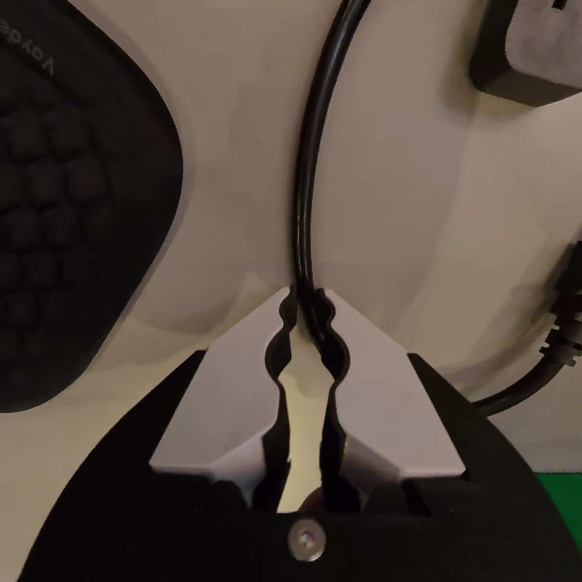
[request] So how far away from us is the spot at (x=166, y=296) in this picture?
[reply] around 16.0 centimetres
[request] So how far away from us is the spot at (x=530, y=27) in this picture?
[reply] around 10.3 centimetres
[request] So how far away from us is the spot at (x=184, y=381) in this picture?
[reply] around 8.3 centimetres
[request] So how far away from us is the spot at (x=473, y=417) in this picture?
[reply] around 7.0 centimetres
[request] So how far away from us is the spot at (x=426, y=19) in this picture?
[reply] around 12.5 centimetres
